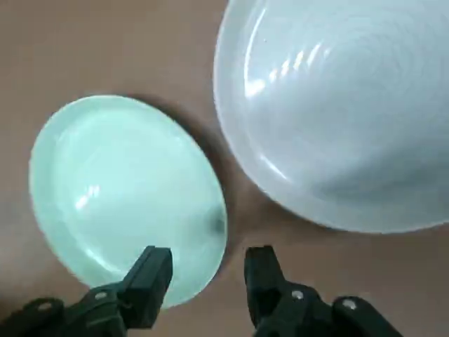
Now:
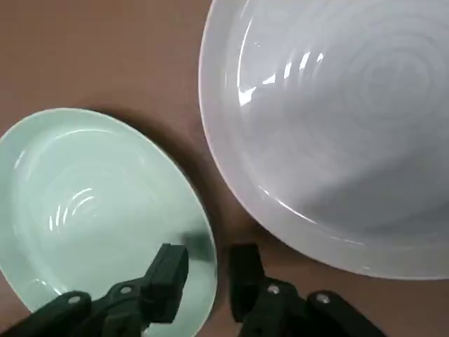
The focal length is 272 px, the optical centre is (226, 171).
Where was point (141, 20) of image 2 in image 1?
[167, 23]
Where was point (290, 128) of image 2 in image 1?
[287, 112]
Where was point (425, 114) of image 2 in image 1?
[395, 101]
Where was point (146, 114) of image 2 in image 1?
[169, 101]
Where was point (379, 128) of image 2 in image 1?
[359, 112]
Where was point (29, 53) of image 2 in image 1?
[72, 49]
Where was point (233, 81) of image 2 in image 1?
[242, 74]
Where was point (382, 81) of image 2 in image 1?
[361, 74]
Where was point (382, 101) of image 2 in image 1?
[361, 91]
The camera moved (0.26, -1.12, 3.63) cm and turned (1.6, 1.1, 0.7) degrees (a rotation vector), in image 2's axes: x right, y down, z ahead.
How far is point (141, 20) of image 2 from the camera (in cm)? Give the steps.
In image 1: (167, 23)
Lens distortion: small
Corrected for the turn = (167, 23) rotated by (-1.6, -1.1, -0.7) degrees = (161, 33)
Disparity in x = 161 - 141 = 20 px
Pixels from centre = 161 - 226 = -65 px
Depth = (focal length · move right - pixels from centre · move ahead) / disparity = (272 · 0.26 - (-65) · 3.63) / 20 = (70.72 - (-235.95)) / 20 = 306.67 / 20 = 15.3 cm
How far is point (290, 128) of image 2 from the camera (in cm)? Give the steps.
In image 1: (287, 112)
Lens distortion: small
Corrected for the turn = (287, 112) rotated by (-1.6, -1.1, -0.7) degrees = (281, 119)
Disparity in x = 281 - 290 = -9 px, too small to triangulate
Depth ≈ 14.7 cm
